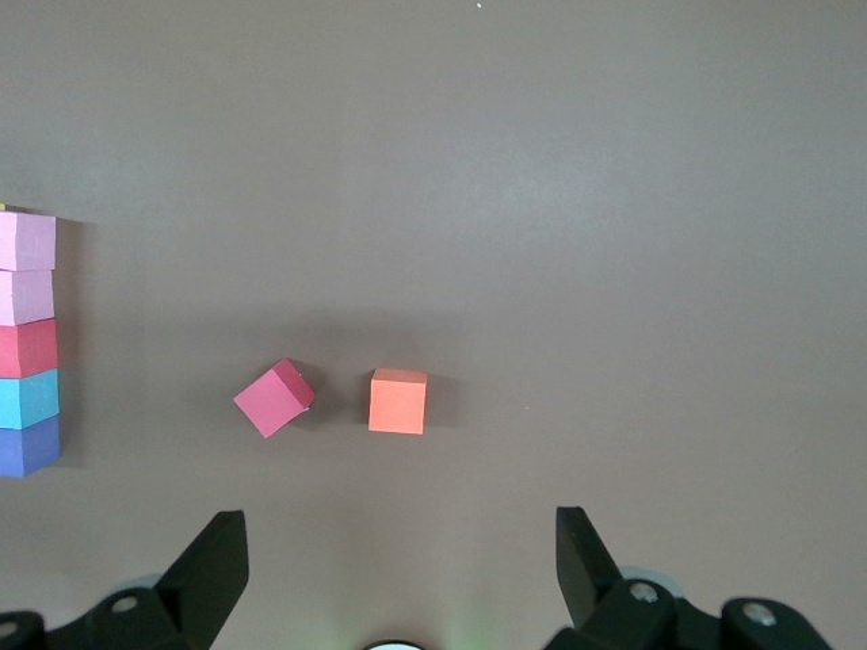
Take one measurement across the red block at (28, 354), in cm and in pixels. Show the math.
Actual size ≈ 5.7 cm
Endpoints: (24, 325), (31, 374)
Size in pixels = √((31 − 24)² + (374 − 325)²) = 49 px
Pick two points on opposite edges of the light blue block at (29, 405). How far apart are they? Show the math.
Actual size ≈ 5.4 cm
Endpoints: (28, 378), (30, 424)
Size in pixels = √((30 − 28)² + (424 − 378)²) = 46 px
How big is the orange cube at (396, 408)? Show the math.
Actual size ≈ 7.1 cm
Endpoints: (395, 432), (400, 370)
Size in pixels = √((400 − 395)² + (432 − 370)²) = 62 px
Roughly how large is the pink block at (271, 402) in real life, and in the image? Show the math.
Actual size ≈ 7.4 cm
Endpoints: (250, 419), (302, 378)
Size in pixels = √((302 − 250)² + (419 − 378)²) = 66 px
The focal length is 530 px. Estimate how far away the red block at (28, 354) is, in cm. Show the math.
Depth = focal length × actual size / size in pixels = 530 × 5.7 / 49 = 61.7 cm
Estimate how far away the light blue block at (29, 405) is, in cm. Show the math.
Depth = focal length × actual size / size in pixels = 530 × 5.4 / 46 = 62.2 cm
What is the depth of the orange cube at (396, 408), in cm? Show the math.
Depth = focal length × actual size / size in pixels = 530 × 7.1 / 62 = 60.7 cm
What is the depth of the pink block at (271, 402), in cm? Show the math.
Depth = focal length × actual size / size in pixels = 530 × 7.4 / 66 = 59.4 cm
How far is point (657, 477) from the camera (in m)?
0.664
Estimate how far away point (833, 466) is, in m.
0.659
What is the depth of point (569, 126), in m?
0.597
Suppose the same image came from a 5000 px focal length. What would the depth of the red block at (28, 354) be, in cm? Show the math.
Depth = focal length × actual size / size in pixels = 5000 × 5.7 / 49 = 581.6 cm
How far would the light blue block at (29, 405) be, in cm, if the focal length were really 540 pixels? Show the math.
Depth = focal length × actual size / size in pixels = 540 × 5.4 / 46 = 63.4 cm
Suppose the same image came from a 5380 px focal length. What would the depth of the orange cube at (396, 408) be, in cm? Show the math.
Depth = focal length × actual size / size in pixels = 5380 × 7.1 / 62 = 616.1 cm
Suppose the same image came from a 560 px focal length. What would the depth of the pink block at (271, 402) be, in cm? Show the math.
Depth = focal length × actual size / size in pixels = 560 × 7.4 / 66 = 62.8 cm
